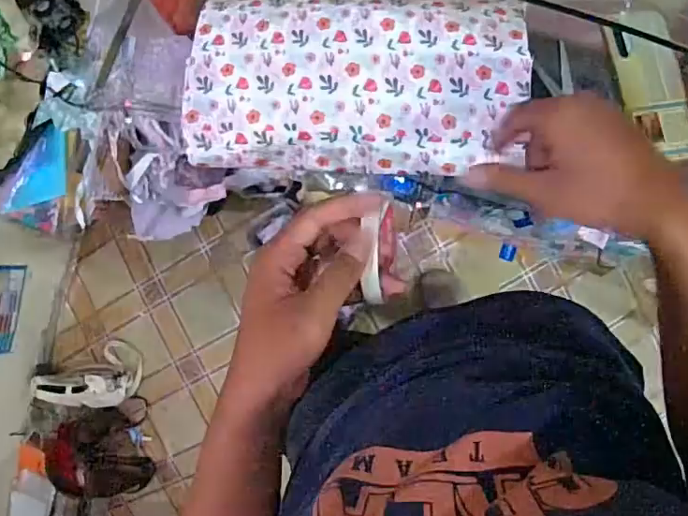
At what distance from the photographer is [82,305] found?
1.563m

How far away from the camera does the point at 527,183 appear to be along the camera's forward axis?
351 millimetres

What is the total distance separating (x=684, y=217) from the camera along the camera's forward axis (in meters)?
0.308

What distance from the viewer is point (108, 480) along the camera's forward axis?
1.503m

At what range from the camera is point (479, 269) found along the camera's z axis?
1518 millimetres

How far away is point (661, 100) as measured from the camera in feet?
1.616

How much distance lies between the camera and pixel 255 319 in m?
0.365

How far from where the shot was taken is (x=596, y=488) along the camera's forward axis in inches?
9.65

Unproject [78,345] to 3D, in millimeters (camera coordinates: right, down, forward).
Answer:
(-773, 259, 1541)

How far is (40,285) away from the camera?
58.48 inches

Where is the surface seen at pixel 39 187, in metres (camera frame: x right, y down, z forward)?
(-0.605, -0.137, 1.023)
